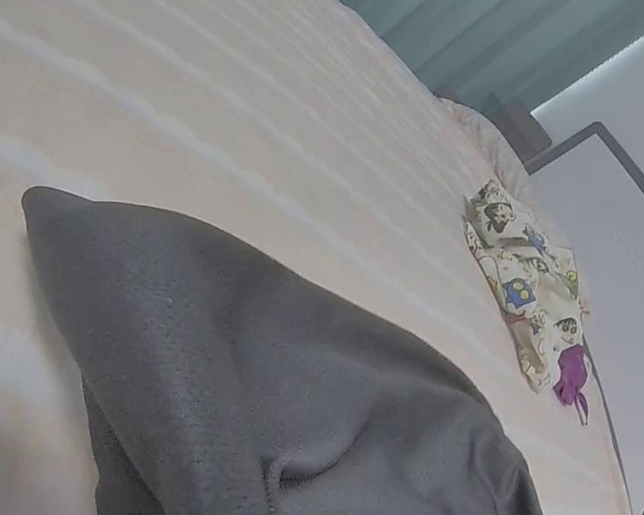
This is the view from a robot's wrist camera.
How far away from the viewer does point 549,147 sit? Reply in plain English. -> I'd say 162.9 cm.
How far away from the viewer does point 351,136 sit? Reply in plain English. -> I'd say 42.5 cm.
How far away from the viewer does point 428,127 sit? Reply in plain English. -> I'd say 85.8 cm.
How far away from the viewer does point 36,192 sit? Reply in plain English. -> I'd say 11.2 cm.
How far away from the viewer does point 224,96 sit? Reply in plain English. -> I'd say 26.9 cm.
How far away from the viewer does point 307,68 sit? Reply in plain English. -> I'd say 45.3 cm.
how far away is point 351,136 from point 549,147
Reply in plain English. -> roughly 154.2 cm
